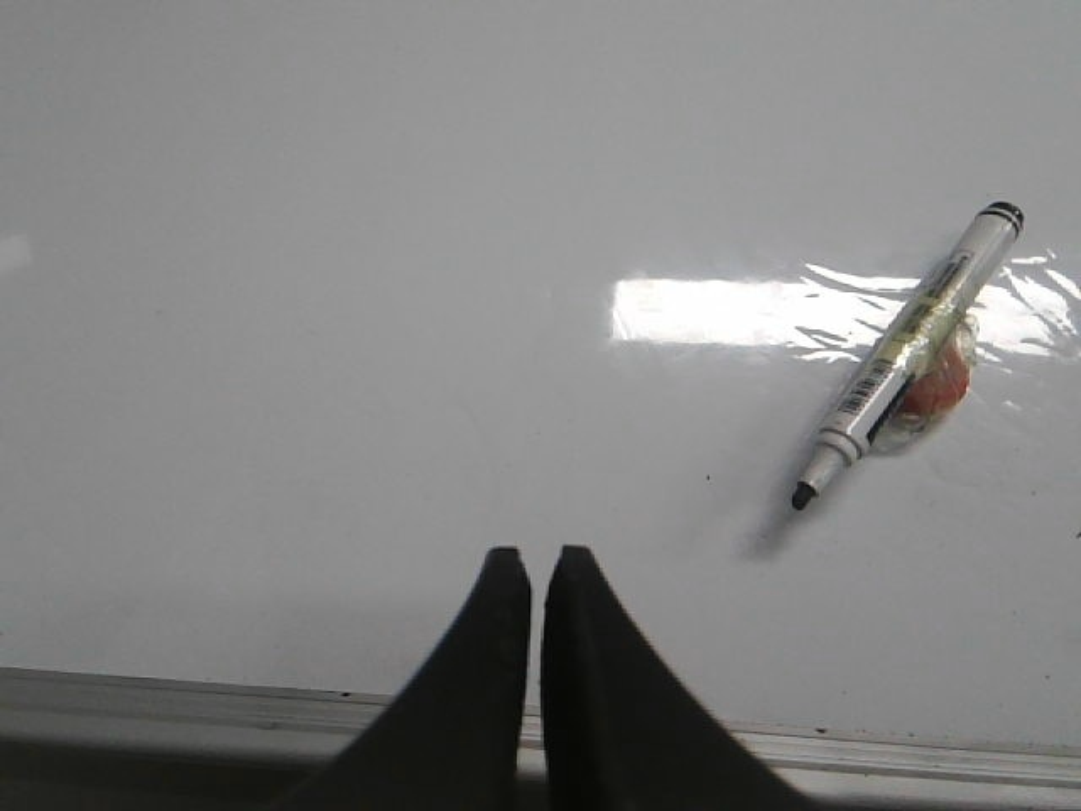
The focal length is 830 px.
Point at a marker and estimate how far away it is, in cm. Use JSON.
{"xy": [906, 353], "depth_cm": 26.5}
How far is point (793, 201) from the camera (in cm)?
31.6
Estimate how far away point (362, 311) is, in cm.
29.4
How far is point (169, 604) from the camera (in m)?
0.25
